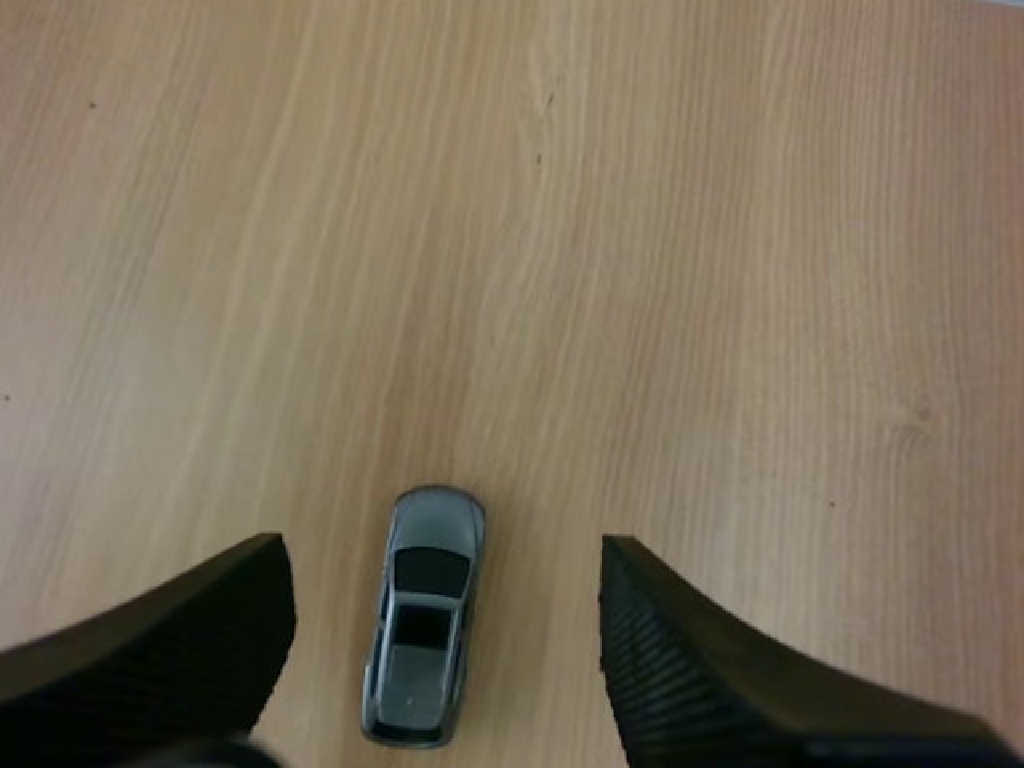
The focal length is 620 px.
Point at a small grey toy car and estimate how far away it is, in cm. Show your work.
Pixel: (413, 679)
Endpoints: (378, 609), (471, 625)
Size in the image = √((471 - 378)² + (625 - 609)²) = 94 px
Real size ≈ 2.4 cm
Distance = focal length · real size / size in the image = 620 · 2.4 / 94 = 15.8 cm
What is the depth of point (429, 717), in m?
0.153
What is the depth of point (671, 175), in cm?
20.7
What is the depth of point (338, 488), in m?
0.183
